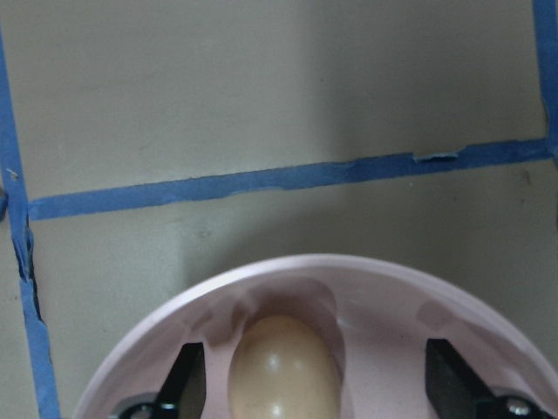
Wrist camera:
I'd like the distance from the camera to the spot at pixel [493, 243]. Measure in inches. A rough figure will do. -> 7 inches
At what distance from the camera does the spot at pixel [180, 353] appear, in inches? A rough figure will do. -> 6 inches
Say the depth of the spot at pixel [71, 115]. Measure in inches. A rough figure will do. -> 7 inches
